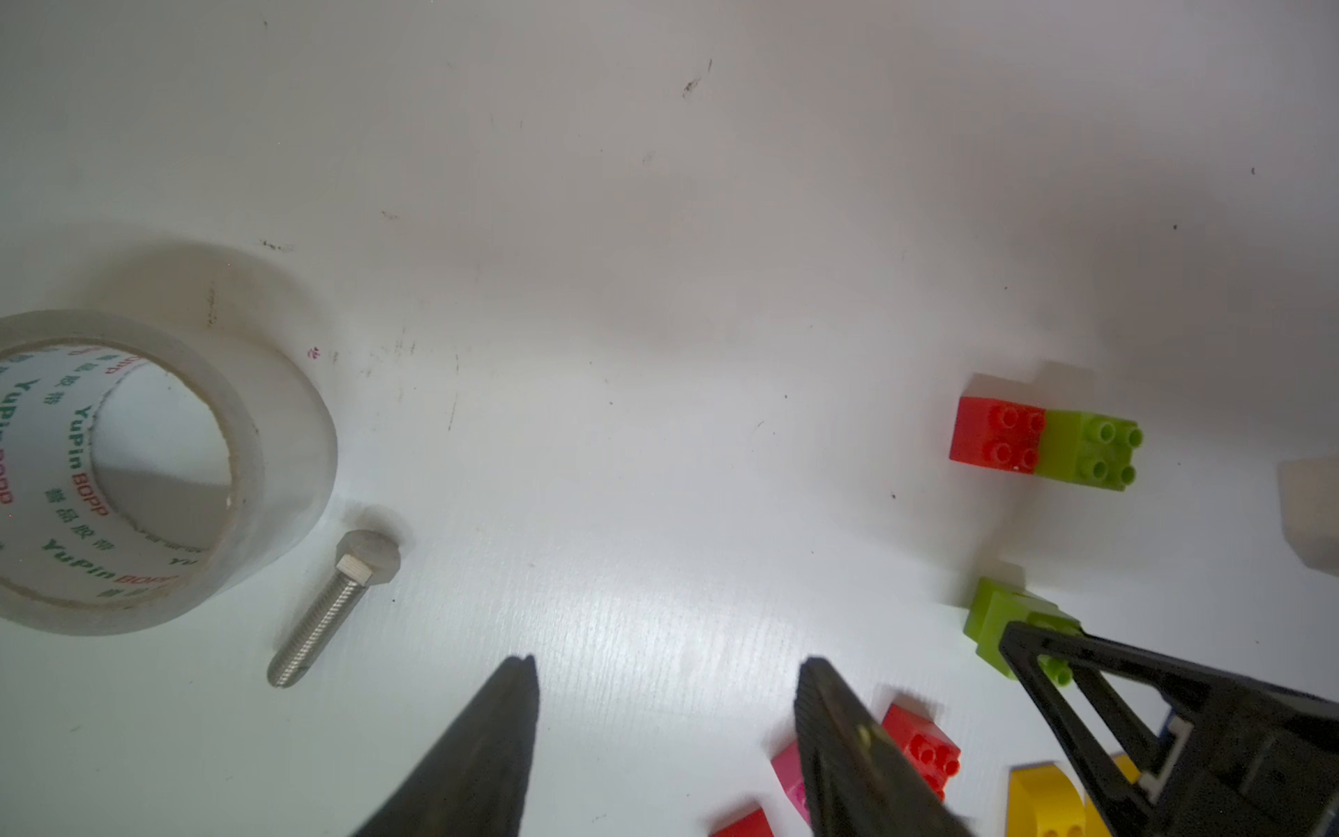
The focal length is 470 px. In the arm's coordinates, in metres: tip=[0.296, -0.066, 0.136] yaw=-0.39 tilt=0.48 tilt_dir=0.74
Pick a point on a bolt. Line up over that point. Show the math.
Bolt: pixel (365, 553)
Going straight down, the gripper lands at: (609, 521)
Gap right in the image ≈ -0.098 m
Gap up in the image ≈ -0.003 m
Image right, in the arm's axes = (cos(yaw), sin(yaw)) = (cos(-0.39), sin(-0.39)) = (0.925, -0.380)
Image up, in the arm's axes = (-sin(yaw), cos(yaw)) = (0.380, 0.925)
Move = gap right * image right + gap up * image up = -0.098 * (0.925, -0.380) + (-0.003) * (0.380, 0.925) = (-0.092, 0.034) m
Target = tip + move = (0.296, -0.066) + (-0.092, 0.034) = (0.204, -0.032) m
Length of the move = sqrt((-0.092)^2 + 0.034^2) = 0.098 m
Lined up to begin with (within 0.02 m)? 0.098 >= 0.02, so no
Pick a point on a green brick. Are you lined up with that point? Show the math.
Green brick: pixel (1085, 451)
Going straight down, the gripper lands at: (609, 521)
Gap right in the image ≈ 0.221 m
Gap up in the image ≈ 0.029 m
Image right, in the arm's axes = (cos(yaw), sin(yaw)) = (cos(-0.39), sin(-0.39)) = (0.925, -0.380)
Image up, in the arm's axes = (-sin(yaw), cos(yaw)) = (0.380, 0.925)
Move = gap right * image right + gap up * image up = 0.221 * (0.925, -0.380) + 0.029 * (0.380, 0.925) = (0.215, -0.057) m
Target = tip + move = (0.296, -0.066) + (0.215, -0.057) = (0.511, -0.123) m
Length of the move = sqrt(0.215^2 + (-0.057)^2) = 0.222 m
Lined up (within 0.02 m)? 0.222 >= 0.02, so no
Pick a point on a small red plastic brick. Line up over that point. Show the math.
Small red plastic brick: pixel (997, 428)
Going straight down, the gripper lands at: (609, 521)
Gap right in the image ≈ 0.189 m
Gap up in the image ≈ 0.039 m
Image right, in the arm's axes = (cos(yaw), sin(yaw)) = (cos(-0.39), sin(-0.39)) = (0.925, -0.380)
Image up, in the arm's axes = (-sin(yaw), cos(yaw)) = (0.380, 0.925)
Move = gap right * image right + gap up * image up = 0.189 * (0.925, -0.380) + 0.039 * (0.380, 0.925) = (0.190, -0.036) m
Target = tip + move = (0.296, -0.066) + (0.190, -0.036) = (0.486, -0.102) m
Length of the move = sqrt(0.190^2 + (-0.036)^2) = 0.193 m
Lined up to begin with (within 0.02 m)? 0.193 >= 0.02, so no
